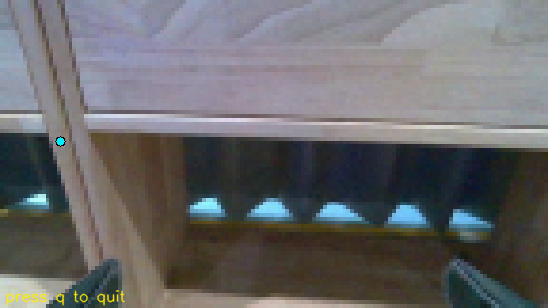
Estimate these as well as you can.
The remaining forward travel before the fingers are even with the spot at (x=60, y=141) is 0.265m.
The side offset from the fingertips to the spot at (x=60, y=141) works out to 0.185m to the left.
